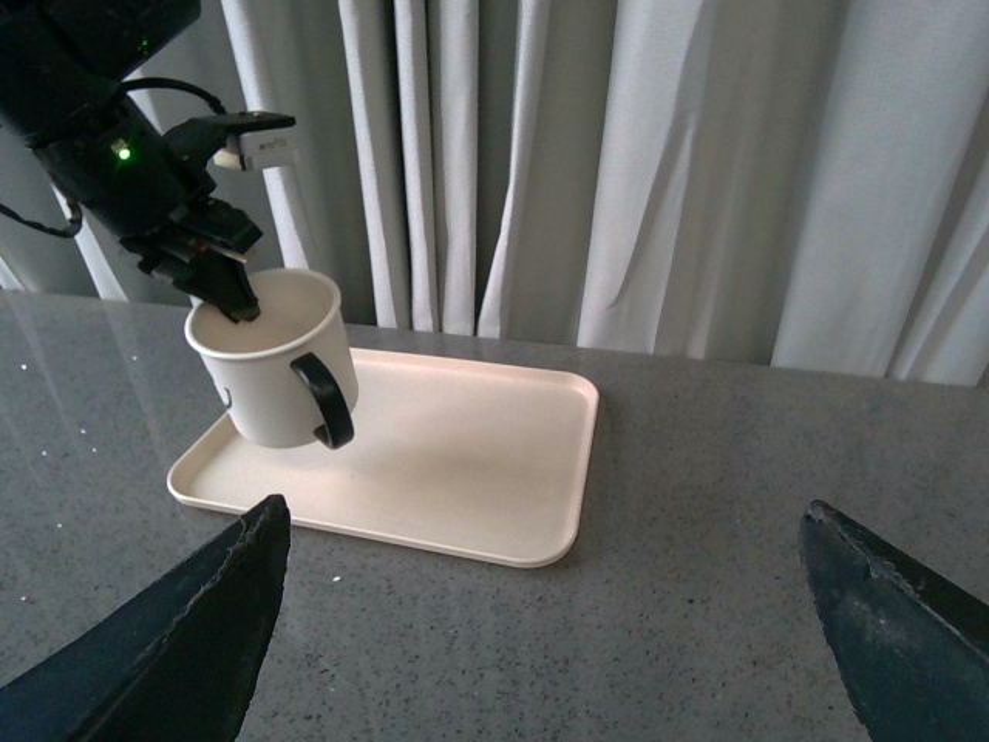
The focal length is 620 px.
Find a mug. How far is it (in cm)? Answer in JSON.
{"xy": [280, 367], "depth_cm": 36.4}
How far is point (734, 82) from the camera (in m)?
0.471
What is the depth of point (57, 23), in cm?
27.3
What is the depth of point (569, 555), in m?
0.408
